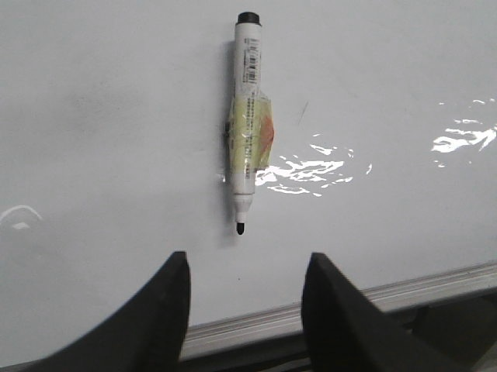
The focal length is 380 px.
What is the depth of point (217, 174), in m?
0.247
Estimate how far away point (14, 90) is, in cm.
22.8
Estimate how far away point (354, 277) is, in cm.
26.4
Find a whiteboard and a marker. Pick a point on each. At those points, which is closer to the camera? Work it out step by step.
Whiteboard: at (380, 180), depth ~ 26.3 cm
Marker: at (245, 125), depth ~ 22.2 cm
Comparison: 22.2 < 26.3
Answer: marker
